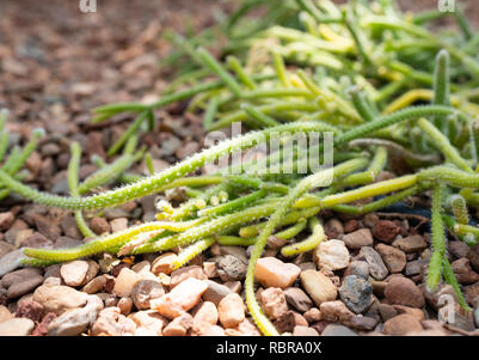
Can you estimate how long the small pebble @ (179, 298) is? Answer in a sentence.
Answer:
Based on the photo, the length of the small pebble @ (179, 298) is estimated at 2.3 cm.
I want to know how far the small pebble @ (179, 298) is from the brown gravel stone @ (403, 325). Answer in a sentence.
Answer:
The brown gravel stone @ (403, 325) lies at a distance from the small pebble @ (179, 298) of about 8.6 cm.
